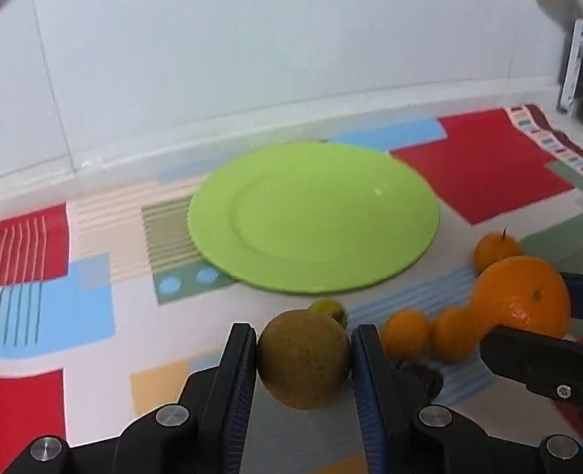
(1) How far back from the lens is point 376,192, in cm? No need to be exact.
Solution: Maybe 40 cm.
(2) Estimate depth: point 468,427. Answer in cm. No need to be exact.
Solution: Maybe 7 cm.
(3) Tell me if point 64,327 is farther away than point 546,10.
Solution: No.
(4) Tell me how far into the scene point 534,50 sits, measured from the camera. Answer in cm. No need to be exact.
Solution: It's 53 cm away.
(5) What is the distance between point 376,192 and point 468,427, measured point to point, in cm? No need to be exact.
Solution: I get 34 cm.
